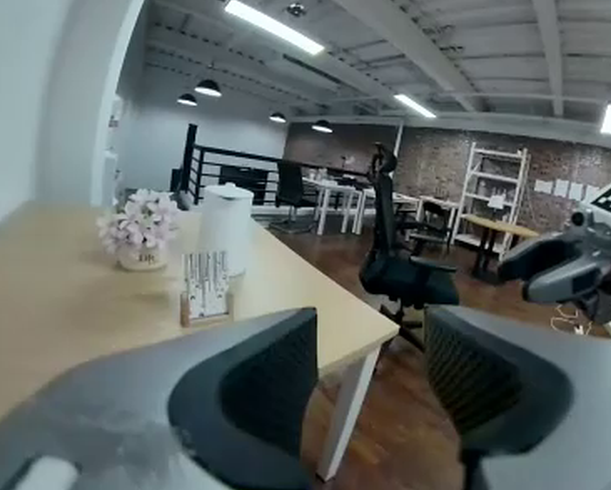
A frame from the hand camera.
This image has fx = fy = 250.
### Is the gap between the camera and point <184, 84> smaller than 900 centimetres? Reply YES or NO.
YES.

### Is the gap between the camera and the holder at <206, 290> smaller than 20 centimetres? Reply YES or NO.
NO.

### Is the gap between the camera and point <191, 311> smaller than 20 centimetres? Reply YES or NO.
NO.

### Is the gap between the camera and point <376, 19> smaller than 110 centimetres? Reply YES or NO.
NO.

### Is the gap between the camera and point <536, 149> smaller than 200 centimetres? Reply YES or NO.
NO.

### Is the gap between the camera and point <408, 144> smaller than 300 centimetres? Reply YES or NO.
NO.

